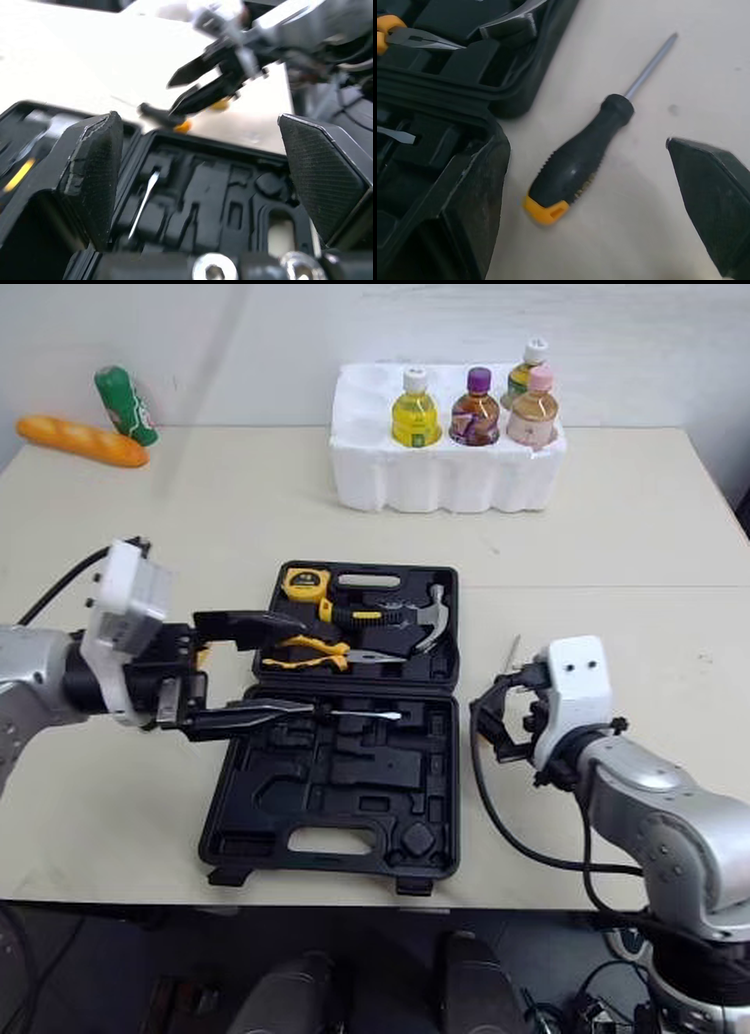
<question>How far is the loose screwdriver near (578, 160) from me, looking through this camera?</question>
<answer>~5.1 inches</answer>
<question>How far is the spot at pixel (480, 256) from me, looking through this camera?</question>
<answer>~2.6 inches</answer>
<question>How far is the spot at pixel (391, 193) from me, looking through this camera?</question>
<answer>~5.5 inches</answer>
